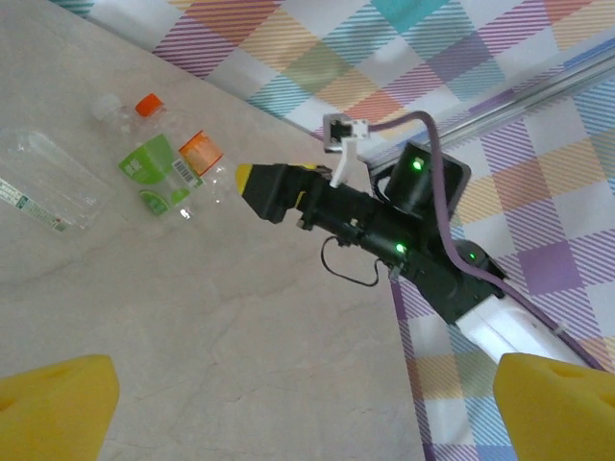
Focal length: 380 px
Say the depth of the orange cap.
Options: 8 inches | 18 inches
18 inches

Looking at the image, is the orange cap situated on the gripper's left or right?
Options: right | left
left

